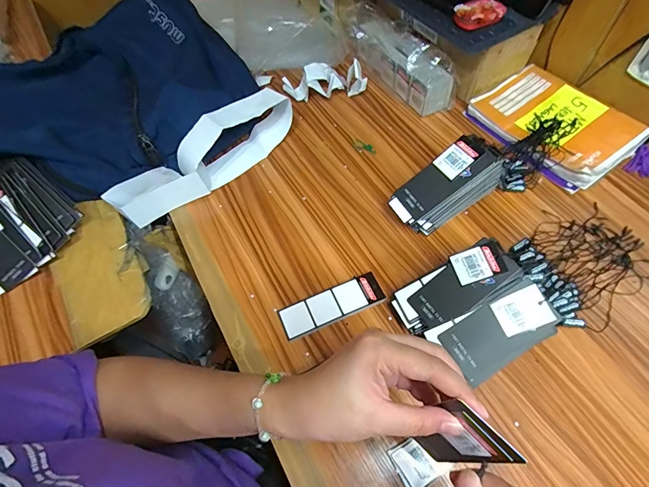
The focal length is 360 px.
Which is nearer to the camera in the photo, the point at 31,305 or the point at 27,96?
the point at 31,305

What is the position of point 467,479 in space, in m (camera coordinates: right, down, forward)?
(0.082, 0.135, 0.208)

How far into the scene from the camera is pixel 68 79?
0.593 m

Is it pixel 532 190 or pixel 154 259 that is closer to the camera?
pixel 532 190

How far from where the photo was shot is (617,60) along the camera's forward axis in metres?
0.505

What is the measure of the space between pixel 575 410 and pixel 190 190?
50.6 cm

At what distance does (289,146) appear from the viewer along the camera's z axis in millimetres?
556

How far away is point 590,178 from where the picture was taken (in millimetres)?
483

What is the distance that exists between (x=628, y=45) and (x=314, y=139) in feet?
1.455

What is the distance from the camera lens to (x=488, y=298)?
1.213ft

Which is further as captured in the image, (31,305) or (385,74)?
(385,74)

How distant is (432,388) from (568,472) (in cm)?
19.6

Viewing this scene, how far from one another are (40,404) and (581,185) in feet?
2.025

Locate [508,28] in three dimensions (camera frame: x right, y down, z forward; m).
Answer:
(0.253, -0.296, 0.501)

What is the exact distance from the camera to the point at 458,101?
586mm

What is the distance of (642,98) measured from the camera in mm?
494

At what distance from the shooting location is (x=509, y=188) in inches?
19.38

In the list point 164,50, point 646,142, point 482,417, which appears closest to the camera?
point 482,417

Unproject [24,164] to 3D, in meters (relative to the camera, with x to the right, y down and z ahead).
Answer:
(-0.383, -0.101, 0.465)

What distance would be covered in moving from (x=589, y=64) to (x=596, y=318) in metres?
0.384

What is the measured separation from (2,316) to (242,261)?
292 millimetres

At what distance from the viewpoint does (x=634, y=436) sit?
0.344 metres

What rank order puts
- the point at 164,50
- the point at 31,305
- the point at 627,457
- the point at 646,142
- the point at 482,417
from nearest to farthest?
the point at 482,417 < the point at 627,457 < the point at 31,305 < the point at 646,142 < the point at 164,50
